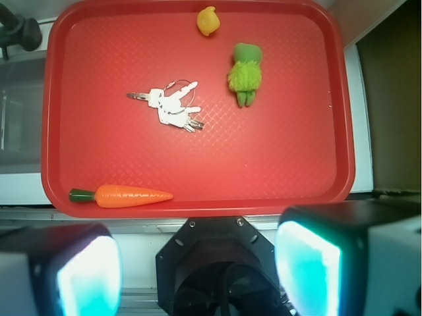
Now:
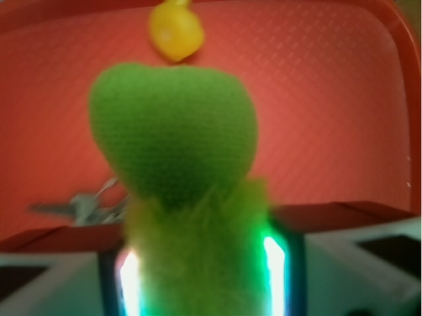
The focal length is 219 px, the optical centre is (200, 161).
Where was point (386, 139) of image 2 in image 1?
[312, 81]
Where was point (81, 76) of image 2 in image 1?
[161, 38]
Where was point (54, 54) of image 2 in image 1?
[150, 27]
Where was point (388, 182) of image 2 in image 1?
[314, 103]
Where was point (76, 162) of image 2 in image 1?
[154, 75]
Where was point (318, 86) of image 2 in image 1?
[273, 52]
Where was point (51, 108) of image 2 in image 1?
[145, 50]
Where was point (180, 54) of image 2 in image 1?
[208, 30]
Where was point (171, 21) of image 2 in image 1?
[206, 15]
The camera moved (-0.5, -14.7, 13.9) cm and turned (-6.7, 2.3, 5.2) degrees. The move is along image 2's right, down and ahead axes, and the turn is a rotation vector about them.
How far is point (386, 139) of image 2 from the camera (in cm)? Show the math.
In image 1: (312, 81)
Lens distortion: too large to triangulate
Depth by eye ~ 15.4 cm
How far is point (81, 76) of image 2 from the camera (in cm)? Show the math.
In image 1: (161, 38)
Lens distortion: too large to triangulate
Depth by eye ~ 13.8 cm
